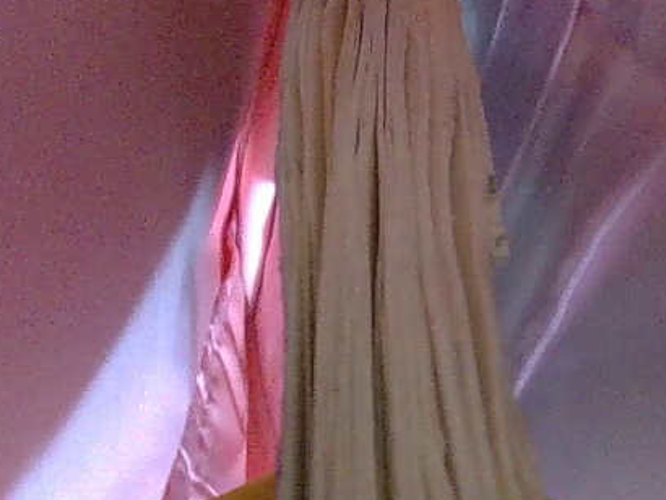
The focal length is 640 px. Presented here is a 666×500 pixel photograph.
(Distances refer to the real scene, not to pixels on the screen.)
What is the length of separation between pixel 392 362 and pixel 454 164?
0.026 m

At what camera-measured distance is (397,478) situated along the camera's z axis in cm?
6.1

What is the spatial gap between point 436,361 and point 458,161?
0.97 inches

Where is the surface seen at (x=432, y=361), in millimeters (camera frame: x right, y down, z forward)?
(10, 12, 66)

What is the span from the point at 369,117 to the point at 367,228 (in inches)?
0.55

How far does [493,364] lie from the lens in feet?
0.220

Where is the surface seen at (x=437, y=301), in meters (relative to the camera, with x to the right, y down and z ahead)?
(0.011, 0.005, 0.067)

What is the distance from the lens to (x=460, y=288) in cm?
6.9

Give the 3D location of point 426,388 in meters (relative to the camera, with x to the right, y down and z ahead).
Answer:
(0.010, 0.014, 0.064)

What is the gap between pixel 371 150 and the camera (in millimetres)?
73

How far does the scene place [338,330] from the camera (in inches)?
2.61

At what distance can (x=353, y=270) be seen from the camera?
0.068m

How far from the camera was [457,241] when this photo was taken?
7.2cm

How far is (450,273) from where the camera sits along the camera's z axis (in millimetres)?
70

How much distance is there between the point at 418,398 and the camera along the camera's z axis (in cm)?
6.4

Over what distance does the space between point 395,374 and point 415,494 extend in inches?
0.46
